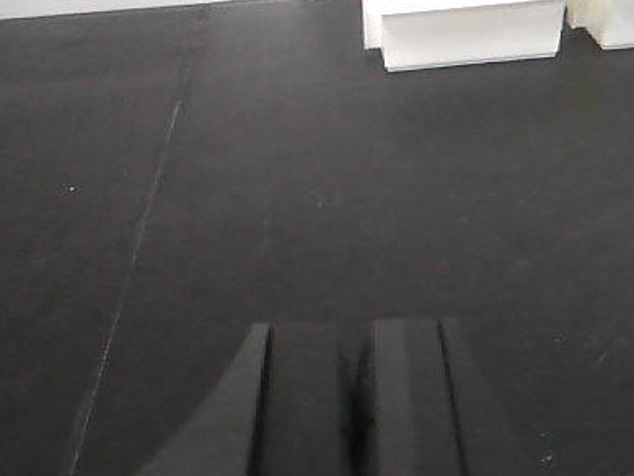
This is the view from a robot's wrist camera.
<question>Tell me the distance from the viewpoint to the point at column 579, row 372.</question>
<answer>0.332 m.</answer>
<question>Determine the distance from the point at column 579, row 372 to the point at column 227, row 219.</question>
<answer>0.206 m.</answer>
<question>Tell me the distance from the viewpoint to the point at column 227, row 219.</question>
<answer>0.448 m.</answer>
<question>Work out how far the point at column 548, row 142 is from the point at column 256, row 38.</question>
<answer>0.292 m.</answer>
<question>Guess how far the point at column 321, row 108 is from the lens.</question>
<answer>0.549 m.</answer>
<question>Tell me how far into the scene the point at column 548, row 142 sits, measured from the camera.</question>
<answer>0.482 m.</answer>
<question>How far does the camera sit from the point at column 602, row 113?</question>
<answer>0.505 m.</answer>
